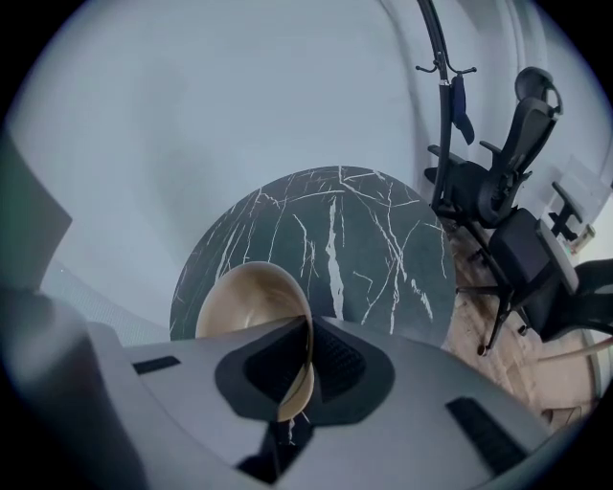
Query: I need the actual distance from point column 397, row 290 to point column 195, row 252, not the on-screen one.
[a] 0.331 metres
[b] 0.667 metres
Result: [b]
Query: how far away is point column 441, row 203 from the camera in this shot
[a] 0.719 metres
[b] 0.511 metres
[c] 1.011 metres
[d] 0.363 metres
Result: [a]
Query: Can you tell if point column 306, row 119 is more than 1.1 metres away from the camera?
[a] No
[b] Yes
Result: [a]
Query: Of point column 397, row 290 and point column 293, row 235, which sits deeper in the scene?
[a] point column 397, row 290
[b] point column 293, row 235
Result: [b]
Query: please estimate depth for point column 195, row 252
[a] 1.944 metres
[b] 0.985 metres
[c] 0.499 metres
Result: [c]
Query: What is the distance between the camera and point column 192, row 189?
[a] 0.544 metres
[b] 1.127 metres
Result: [a]
